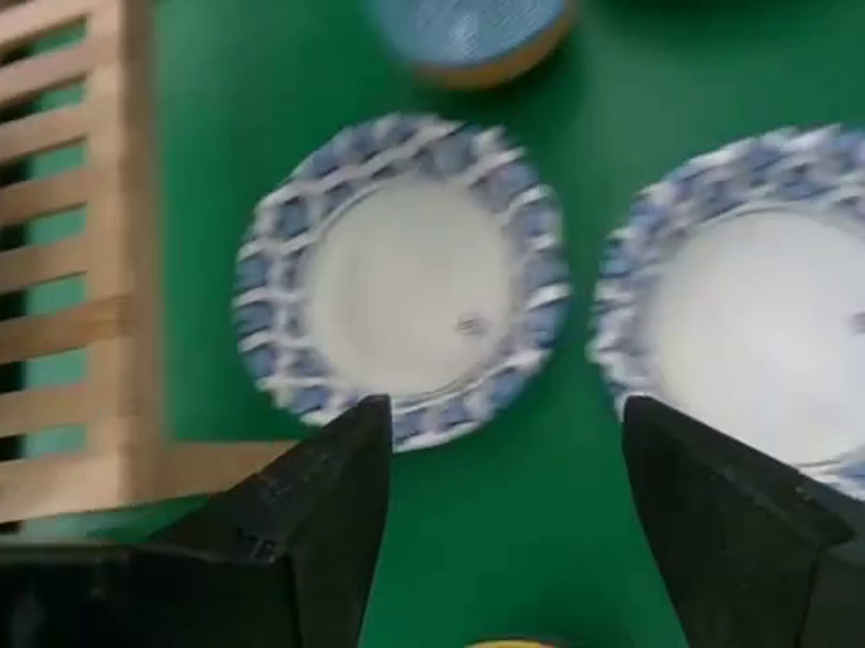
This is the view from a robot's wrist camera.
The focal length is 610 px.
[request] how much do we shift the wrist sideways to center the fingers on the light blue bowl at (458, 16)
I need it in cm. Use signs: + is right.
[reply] -0.8
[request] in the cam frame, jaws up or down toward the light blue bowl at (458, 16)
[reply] up
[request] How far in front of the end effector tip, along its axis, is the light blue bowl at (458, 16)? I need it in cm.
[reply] 28.2
